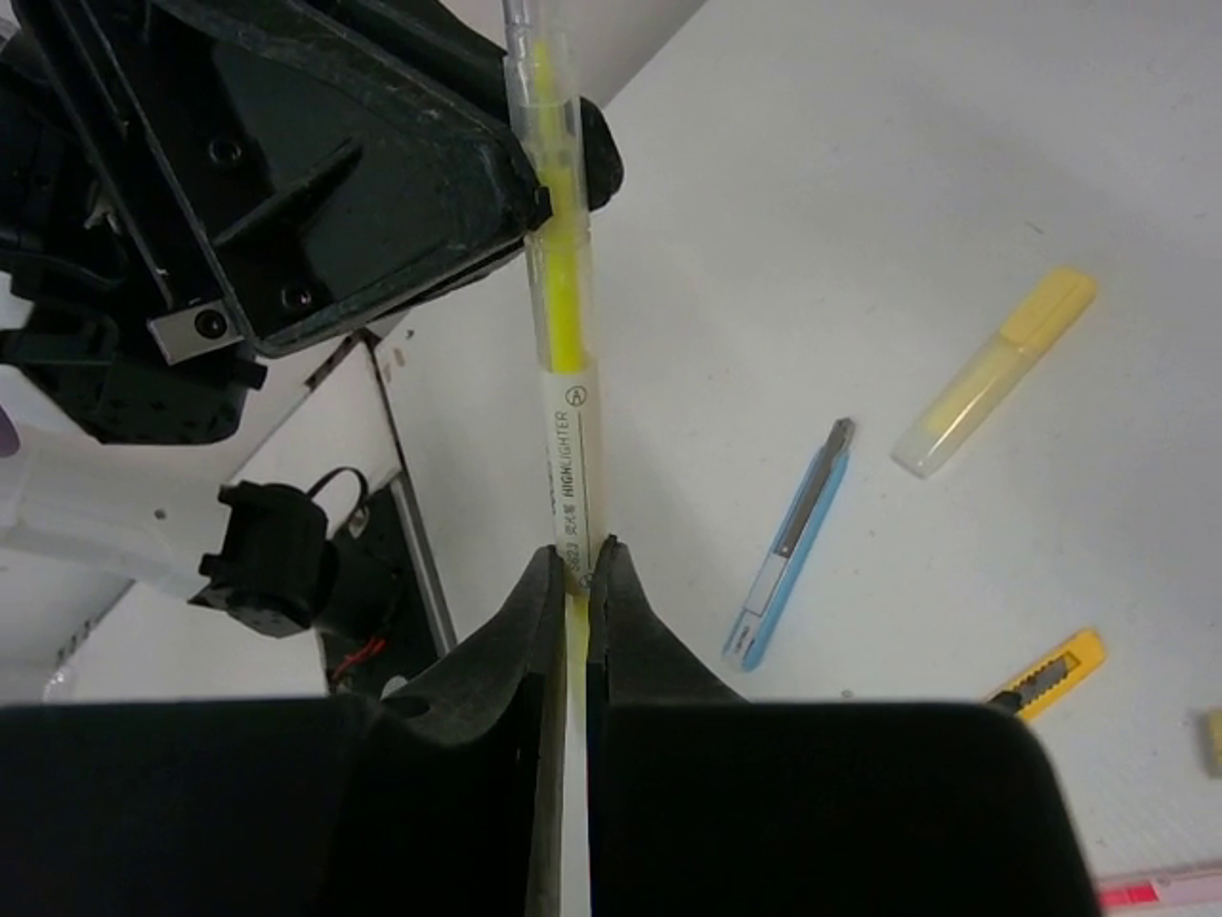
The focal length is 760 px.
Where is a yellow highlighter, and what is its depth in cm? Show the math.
Pixel: (1066, 291)
Edges: (905, 469), (1082, 274)
Span in the image = √((1082 - 905)² + (469 - 274)²) = 263 px
Physical span ≈ 11.9 cm
Depth = focal length · physical span / span in the image = 760 · 11.9 / 263 = 34.4 cm
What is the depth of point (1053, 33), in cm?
41.8
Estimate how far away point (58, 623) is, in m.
0.902
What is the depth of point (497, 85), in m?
0.111
